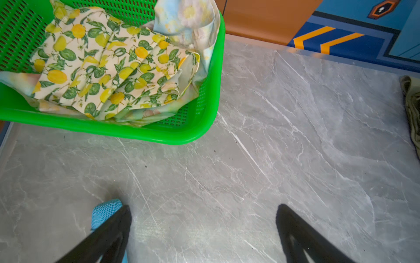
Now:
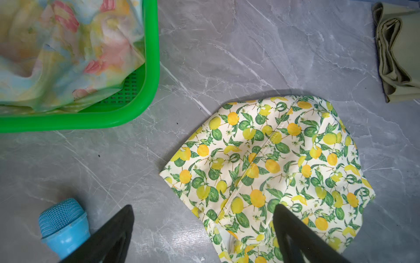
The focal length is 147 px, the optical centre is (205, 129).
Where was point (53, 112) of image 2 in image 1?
[125, 124]
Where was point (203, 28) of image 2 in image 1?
[246, 77]
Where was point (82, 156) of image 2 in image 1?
[132, 164]
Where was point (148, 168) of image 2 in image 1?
[184, 187]
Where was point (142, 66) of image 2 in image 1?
[195, 99]
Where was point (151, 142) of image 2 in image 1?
[190, 164]
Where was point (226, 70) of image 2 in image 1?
[262, 112]
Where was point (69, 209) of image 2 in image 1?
[117, 208]
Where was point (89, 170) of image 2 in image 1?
[135, 178]
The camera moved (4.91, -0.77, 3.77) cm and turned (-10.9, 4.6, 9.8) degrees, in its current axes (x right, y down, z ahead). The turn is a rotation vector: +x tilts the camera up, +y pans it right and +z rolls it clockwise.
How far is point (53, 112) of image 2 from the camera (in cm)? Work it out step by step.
Match in image 1: (125, 124)
Lens distortion: small
With the camera's turn undone = (125, 124) rotated by (10.9, -4.6, -9.8) degrees = (105, 111)
Parallax in x = 105 − 53 = 52 px
Pixels from centre = 105 − 205 = -100 px
Depth = (focal length × move right − pixels from centre × move ahead) / parallax = (147 × 4.91 − (-100) × 3.77) / 52 = (721.77 − (-377)) / 52 = 1098.77 / 52 = 21.1 cm
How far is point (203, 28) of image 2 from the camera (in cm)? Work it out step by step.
Match in image 1: (246, 77)
Lens distortion: small, but non-square pixels can throw off triangulation
Estimated depth ≈ 30.0 cm
